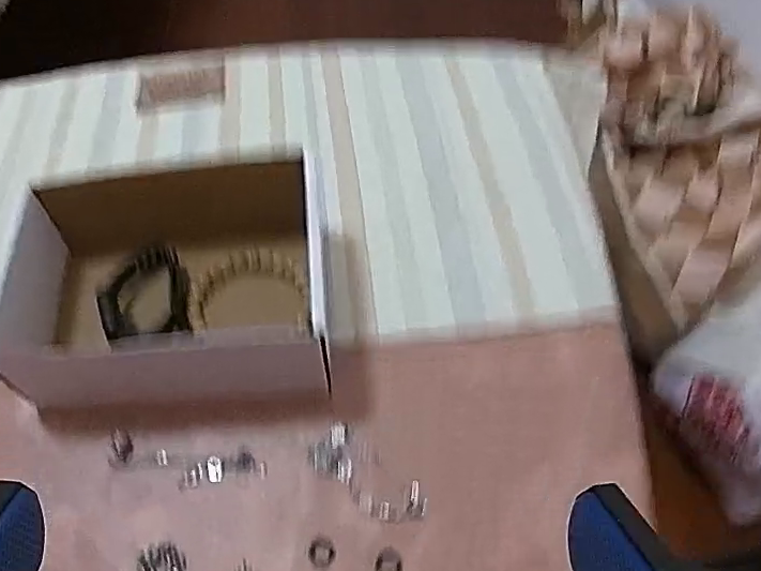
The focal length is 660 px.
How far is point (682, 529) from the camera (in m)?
0.683
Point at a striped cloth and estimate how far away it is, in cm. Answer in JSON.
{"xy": [455, 191], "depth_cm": 43.2}
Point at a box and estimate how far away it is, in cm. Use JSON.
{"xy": [122, 210], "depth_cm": 40.2}
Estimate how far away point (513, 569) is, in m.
0.301
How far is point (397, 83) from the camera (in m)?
0.495
